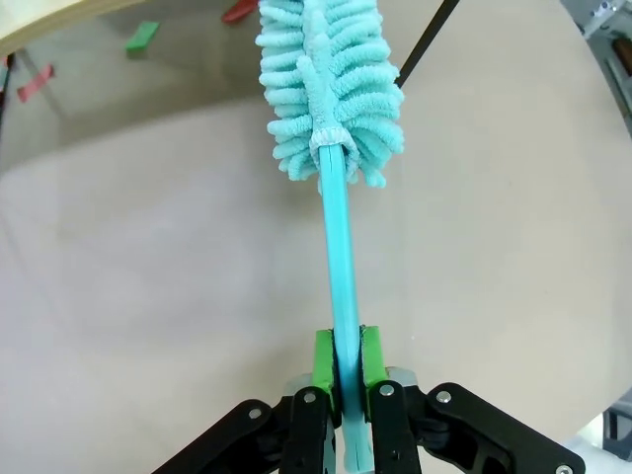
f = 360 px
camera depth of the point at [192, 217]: 26.3 centimeters
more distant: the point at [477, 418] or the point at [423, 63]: the point at [423, 63]
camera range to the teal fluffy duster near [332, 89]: 13.5 centimeters
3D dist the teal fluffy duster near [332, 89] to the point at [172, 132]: 18.7 centimeters
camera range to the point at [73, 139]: 25.2 centimeters
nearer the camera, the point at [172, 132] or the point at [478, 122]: the point at [172, 132]
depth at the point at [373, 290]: 28.0 centimeters
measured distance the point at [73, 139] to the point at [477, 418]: 33.8 centimeters
